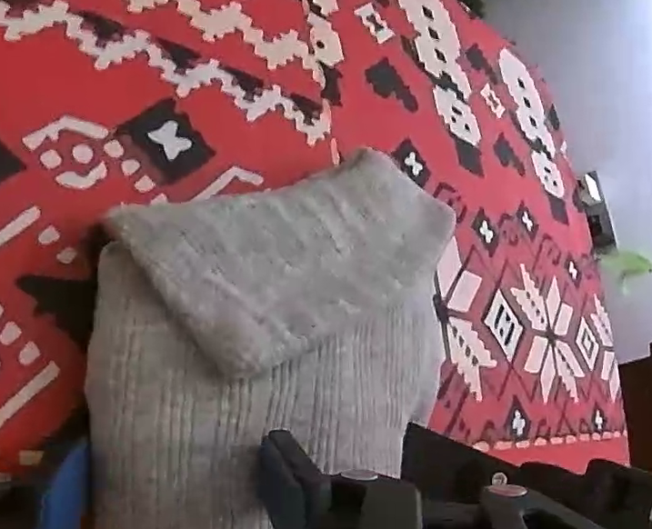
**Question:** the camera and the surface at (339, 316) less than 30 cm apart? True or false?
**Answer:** True

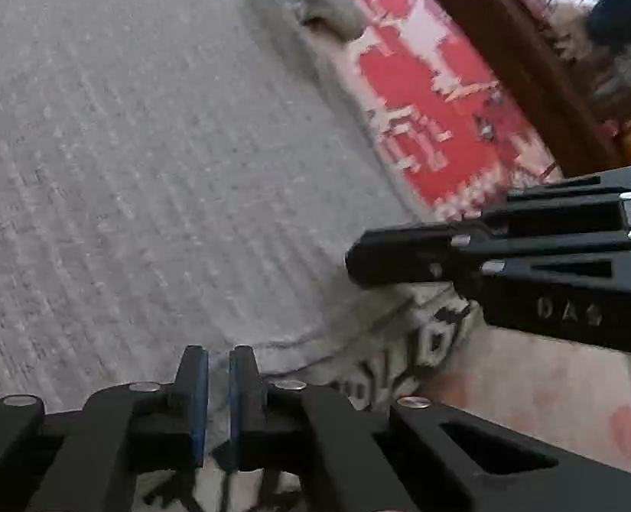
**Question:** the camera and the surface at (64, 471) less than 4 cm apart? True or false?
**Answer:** False

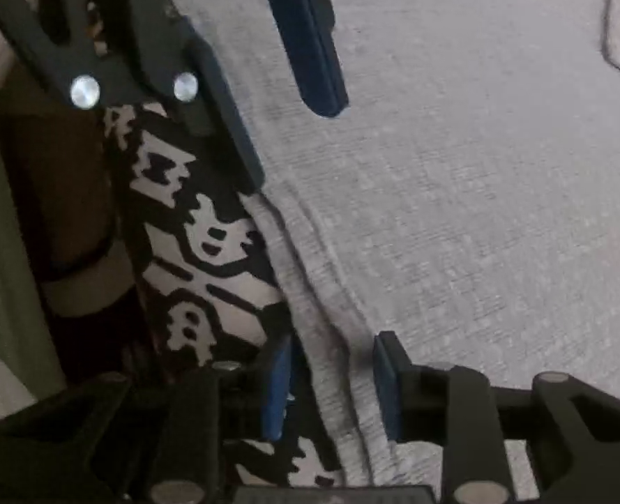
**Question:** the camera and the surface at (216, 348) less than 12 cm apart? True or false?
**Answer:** False

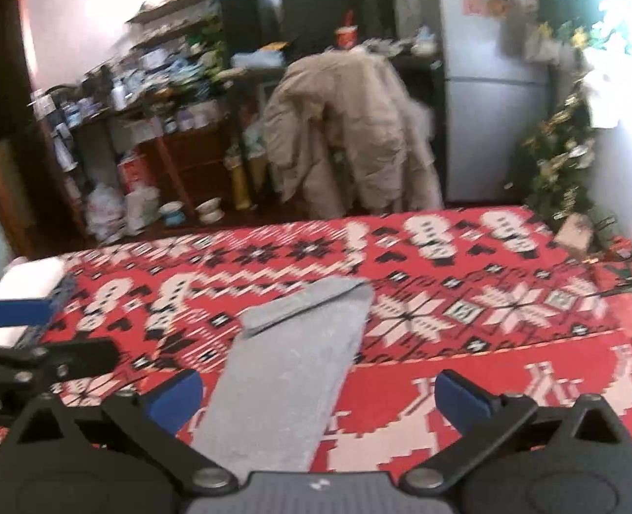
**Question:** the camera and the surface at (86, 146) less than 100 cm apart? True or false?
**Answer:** False

